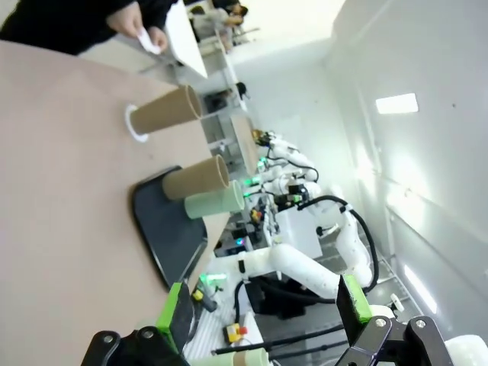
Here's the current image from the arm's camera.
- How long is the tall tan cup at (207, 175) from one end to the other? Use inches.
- 6.7 inches.
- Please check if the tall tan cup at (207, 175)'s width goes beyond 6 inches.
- No.
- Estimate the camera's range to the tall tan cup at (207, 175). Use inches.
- 25.9 inches.
